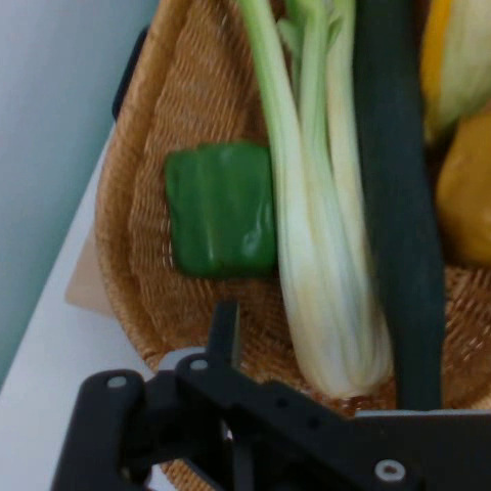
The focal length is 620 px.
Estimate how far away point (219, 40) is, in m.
0.415
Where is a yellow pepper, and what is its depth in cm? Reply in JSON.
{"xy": [490, 186], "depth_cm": 33.0}
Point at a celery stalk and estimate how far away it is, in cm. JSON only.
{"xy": [321, 276], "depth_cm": 33.7}
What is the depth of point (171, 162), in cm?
35.6
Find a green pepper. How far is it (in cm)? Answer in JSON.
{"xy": [220, 210], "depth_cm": 34.6}
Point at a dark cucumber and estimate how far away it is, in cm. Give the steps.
Position in the image: (402, 224)
Opposite edges: (367, 208), (432, 200)
Size in the image = √((432 - 367)² + (208 - 200)²) = 65 px
True size ≈ 3.5 cm
Distance from the camera = focal length × true size / size in the image = 620 × 3.5 / 65 = 33.4 cm
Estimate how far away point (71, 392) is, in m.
0.401
